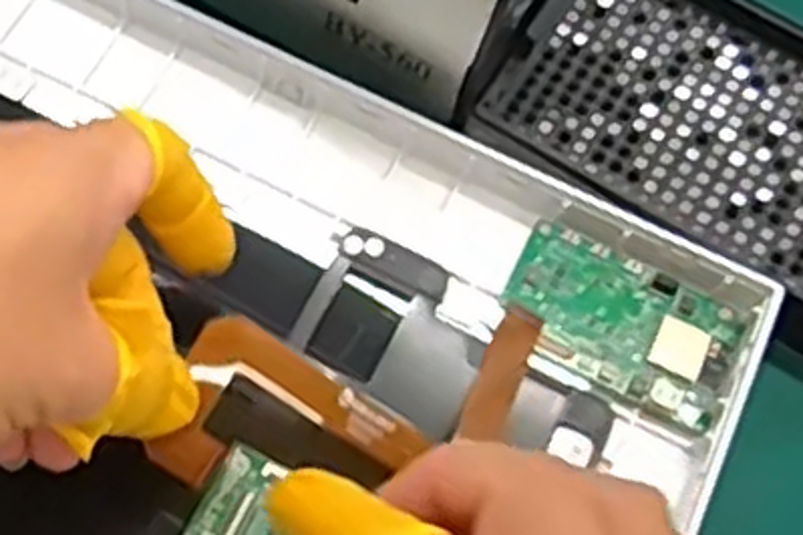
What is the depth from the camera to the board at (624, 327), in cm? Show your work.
Edges: (513, 266), (726, 384)
Actual size parallel to the image plane ≈ 6.9 cm
Size in the image = √((726 - 513)² + (384 - 266)²) = 244 px
Focal length ≈ 1200 px
Distance = focal length × actual size / size in the image = 1200 × 6.9 / 244 = 33.9 cm
